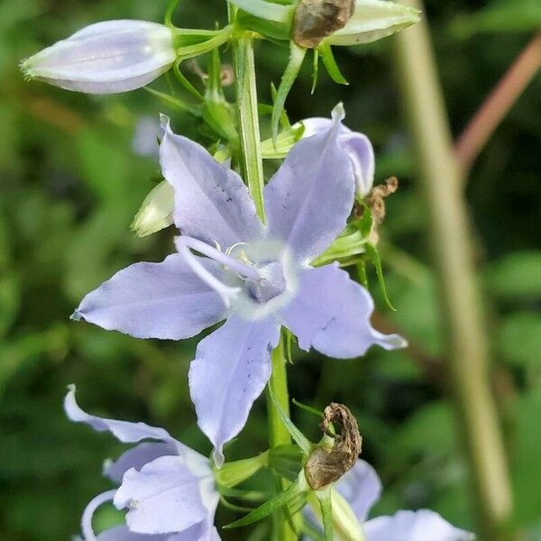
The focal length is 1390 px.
- Before I go further, how long is the flower bud at (105,58)?
A. 3.2 centimeters
B. 1.5 centimeters
- B. 1.5 centimeters
- What's the flower bud at (105,58)'s width?
- 0.7 centimeters
- Estimate the pale blue flower at (246,274)'s real width, not how big it looks in the image.
A. 3.1 centimeters
B. 5.6 centimeters
C. 0.9 centimeters
D. 1.7 centimeters
- A. 3.1 centimeters
